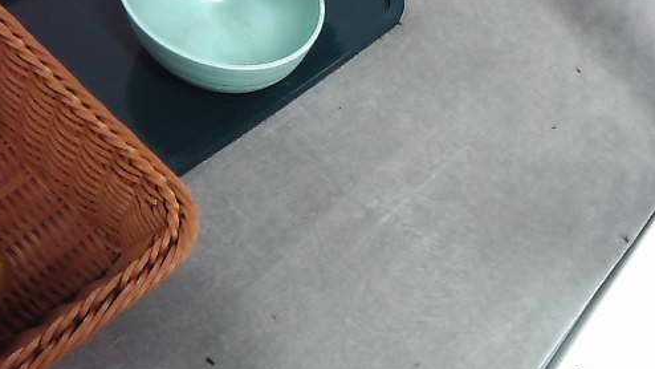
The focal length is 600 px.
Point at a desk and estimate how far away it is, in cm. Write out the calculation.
Pixel: (418, 222)
Endpoints: (262, 125), (555, 342)
Span in pixels = √((555 - 262)² + (342 - 125)²) = 365 px
True span ≈ 25.0 cm
Depth = focal length · true span / span in pixels = 600 · 25.0 / 365 = 41.1 cm
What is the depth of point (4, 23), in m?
0.308
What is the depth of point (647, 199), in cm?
50.0
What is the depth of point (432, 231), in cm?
41.9
